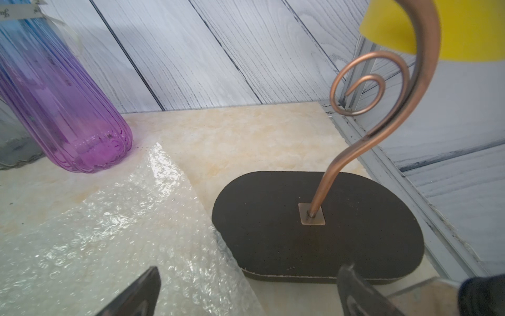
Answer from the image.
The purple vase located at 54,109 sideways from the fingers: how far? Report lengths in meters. 0.237 meters to the left.
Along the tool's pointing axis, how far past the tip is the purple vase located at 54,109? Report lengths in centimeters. ~15.4 centimeters.
